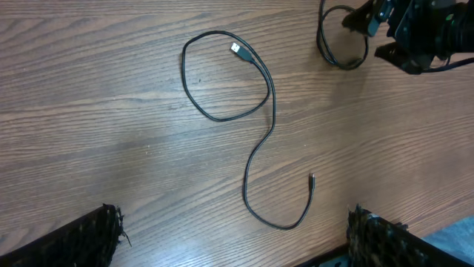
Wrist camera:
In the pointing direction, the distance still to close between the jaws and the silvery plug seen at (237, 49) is three hundred sixty-six millimetres.
